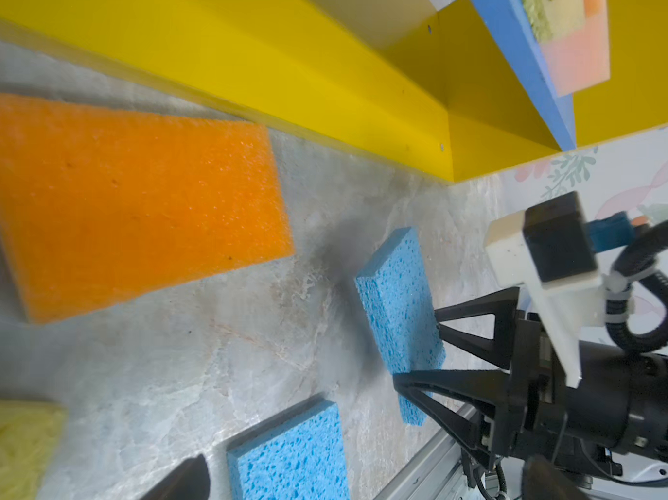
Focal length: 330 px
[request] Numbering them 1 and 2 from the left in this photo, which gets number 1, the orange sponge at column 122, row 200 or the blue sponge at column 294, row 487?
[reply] the orange sponge
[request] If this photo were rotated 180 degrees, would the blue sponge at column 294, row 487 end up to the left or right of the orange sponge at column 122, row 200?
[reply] left
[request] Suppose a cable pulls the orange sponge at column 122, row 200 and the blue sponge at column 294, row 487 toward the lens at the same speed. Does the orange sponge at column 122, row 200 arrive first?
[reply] yes
